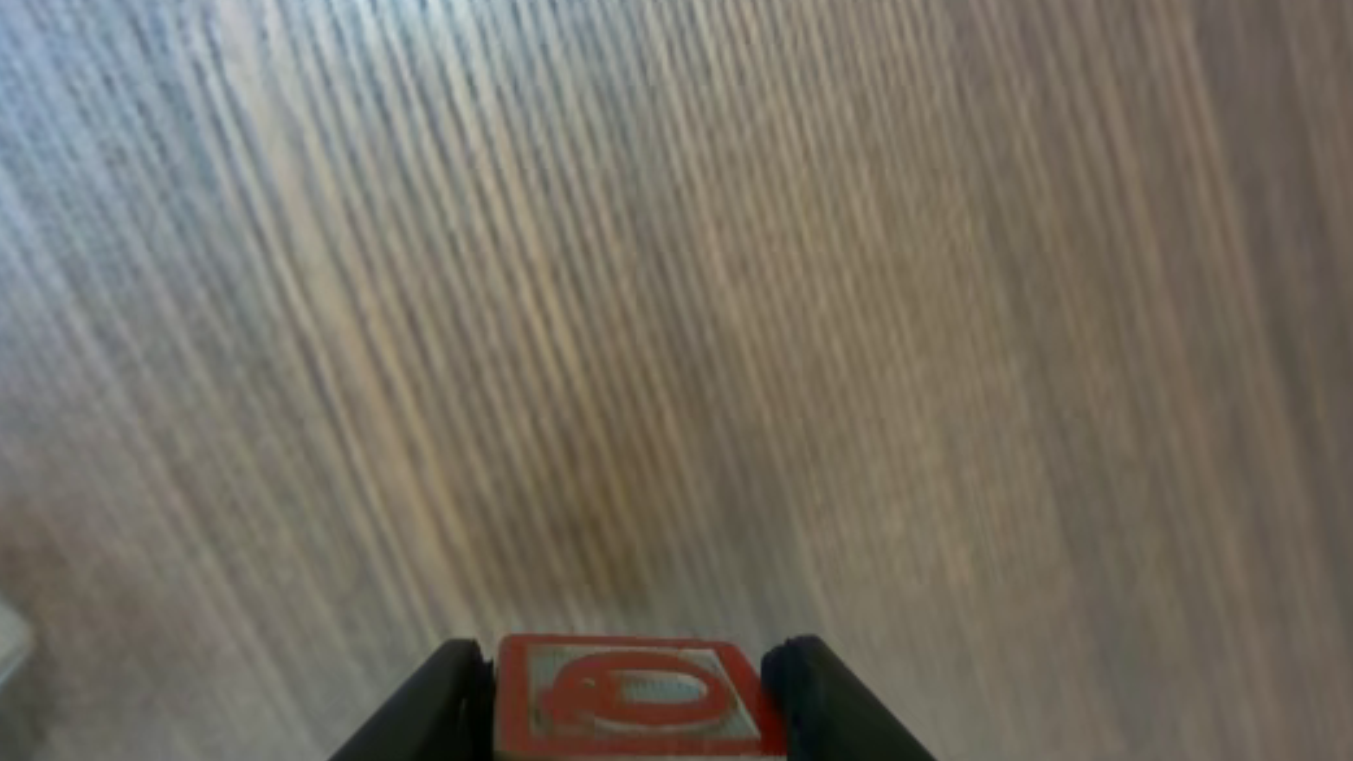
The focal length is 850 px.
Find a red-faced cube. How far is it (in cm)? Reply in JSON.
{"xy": [640, 754], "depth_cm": 7.3}
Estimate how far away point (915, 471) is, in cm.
13.2
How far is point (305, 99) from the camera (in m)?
0.111
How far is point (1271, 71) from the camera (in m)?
0.129
